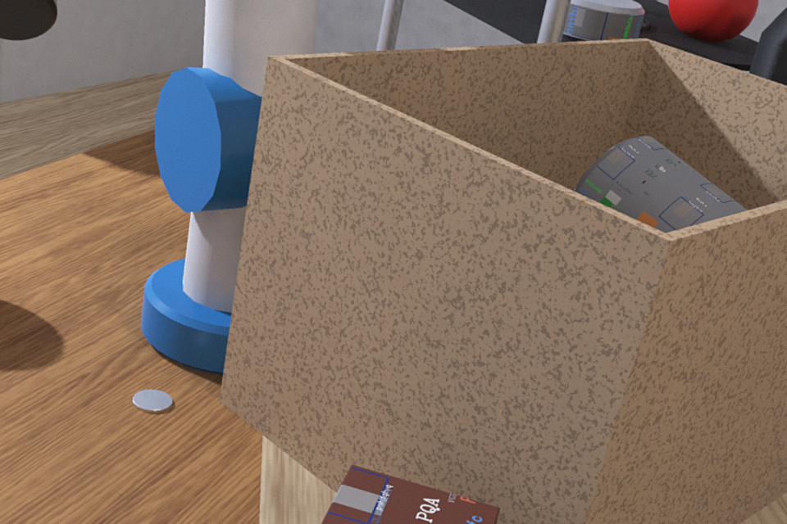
closer to camera (the can at <603, 20> vs the coin at <152, 400>)	the coin
closer one (the surface at <687, 39>, the surface at <516, 453>)	the surface at <516, 453>
the surface at <92, 70> or the surface at <783, 431> nearer camera	the surface at <783, 431>
spatial distance the surface at <687, 39> to the coin at <152, 400>	65.2 cm
